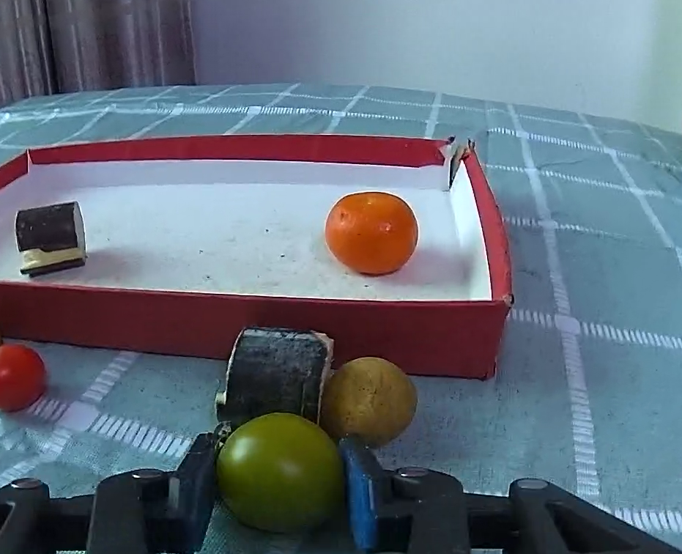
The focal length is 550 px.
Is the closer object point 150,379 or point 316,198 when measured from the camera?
point 150,379

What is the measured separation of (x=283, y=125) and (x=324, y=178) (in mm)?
174

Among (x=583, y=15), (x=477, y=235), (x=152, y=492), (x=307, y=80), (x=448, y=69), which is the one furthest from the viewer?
(x=307, y=80)

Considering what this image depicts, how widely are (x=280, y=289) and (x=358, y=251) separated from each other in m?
0.041

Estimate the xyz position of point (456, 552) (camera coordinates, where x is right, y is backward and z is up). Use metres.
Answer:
(0.017, -0.068, -0.038)

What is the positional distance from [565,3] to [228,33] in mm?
834

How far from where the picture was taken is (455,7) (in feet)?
3.400

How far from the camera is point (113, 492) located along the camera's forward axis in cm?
8.0

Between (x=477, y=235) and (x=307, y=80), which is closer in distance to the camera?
(x=477, y=235)

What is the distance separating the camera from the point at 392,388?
0.166 metres

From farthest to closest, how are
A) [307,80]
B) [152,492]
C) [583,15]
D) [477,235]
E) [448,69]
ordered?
[307,80] > [448,69] > [583,15] > [477,235] > [152,492]

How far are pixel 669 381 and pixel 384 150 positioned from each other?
22.6 centimetres

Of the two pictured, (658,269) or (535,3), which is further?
(535,3)

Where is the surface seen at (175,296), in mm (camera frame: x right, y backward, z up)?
(-60, -192, -7)

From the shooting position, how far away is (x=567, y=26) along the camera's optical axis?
0.945 m

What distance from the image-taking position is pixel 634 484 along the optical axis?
157 mm

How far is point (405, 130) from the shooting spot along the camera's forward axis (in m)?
0.490

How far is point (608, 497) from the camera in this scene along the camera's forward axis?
6.04 inches

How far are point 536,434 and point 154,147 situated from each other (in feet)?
1.017

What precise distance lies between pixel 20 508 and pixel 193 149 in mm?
322

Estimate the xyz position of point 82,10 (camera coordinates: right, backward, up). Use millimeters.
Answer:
(-550, -1011, 604)

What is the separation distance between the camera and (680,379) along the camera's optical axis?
203 millimetres

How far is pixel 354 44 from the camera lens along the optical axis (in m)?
1.179
